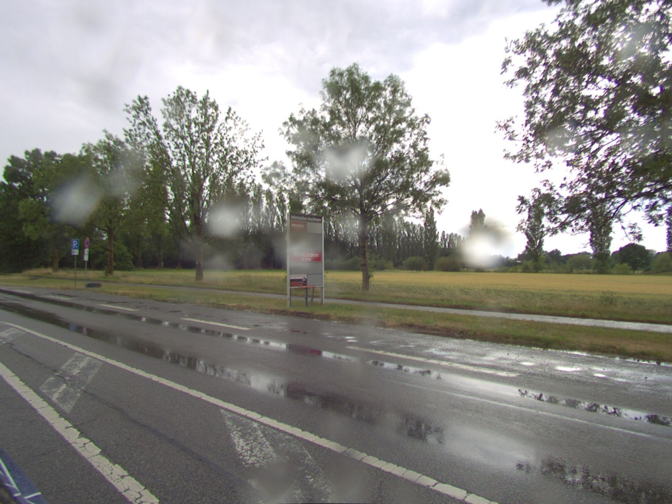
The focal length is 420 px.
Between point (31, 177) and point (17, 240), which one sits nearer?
point (31, 177)

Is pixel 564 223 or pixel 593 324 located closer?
pixel 593 324

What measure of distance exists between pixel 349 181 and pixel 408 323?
31.4 feet

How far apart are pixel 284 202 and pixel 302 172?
1683 mm

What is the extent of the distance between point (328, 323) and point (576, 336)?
6477 mm

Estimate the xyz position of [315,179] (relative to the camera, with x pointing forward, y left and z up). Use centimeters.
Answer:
(2133, 103, 358)

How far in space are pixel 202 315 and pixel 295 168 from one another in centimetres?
1015

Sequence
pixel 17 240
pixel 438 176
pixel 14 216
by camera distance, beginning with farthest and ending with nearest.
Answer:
1. pixel 17 240
2. pixel 14 216
3. pixel 438 176

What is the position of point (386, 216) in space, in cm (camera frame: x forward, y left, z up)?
(2132, -257, 177)

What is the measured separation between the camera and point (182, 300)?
1923 centimetres

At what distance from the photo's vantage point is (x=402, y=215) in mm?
24146

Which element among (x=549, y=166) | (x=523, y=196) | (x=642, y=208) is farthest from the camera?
(x=523, y=196)

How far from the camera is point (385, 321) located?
11.6m

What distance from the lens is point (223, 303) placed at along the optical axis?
17.2 m

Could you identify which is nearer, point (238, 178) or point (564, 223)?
point (564, 223)

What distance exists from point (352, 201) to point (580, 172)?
840 centimetres

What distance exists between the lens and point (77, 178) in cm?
3905

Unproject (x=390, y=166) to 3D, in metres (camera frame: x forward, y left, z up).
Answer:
(17.58, -2.30, 3.46)

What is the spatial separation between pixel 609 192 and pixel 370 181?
9.96m

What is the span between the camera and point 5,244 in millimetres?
52453

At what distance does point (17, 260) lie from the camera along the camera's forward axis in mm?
54921

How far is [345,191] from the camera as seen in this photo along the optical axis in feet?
59.6

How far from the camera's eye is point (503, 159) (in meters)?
13.3
